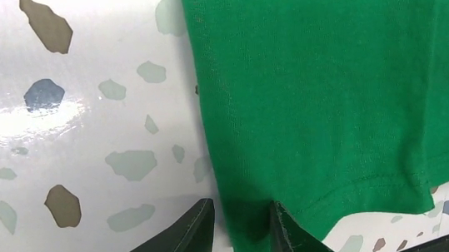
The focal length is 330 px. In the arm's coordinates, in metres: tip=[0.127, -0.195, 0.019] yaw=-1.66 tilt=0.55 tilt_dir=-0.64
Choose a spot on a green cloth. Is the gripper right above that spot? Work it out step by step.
Green cloth: at (357, 70)
Going straight down, the gripper lands at: (236, 197)
Error right in the image ≈ 0.062 m
Error up in the image ≈ 0.057 m
Image right, in the arm's axes = (cos(yaw), sin(yaw)) = (cos(-1.66), sin(-1.66)) = (-0.089, -0.996)
Image up, in the arm's axes = (-sin(yaw), cos(yaw)) = (0.996, -0.089)
Move = error right × image right + error up × image up = 0.062 × (-0.089, -0.996) + 0.057 × (0.996, -0.089) = (0.051, -0.067) m
Goal = tip + move = (0.127, -0.195) + (0.051, -0.067) = (0.178, -0.262) m
Distance to move = √(0.051² + (-0.067)²) = 0.084 m
Lined up (within 0.02 m)? 0.084 ≥ 0.02, so no
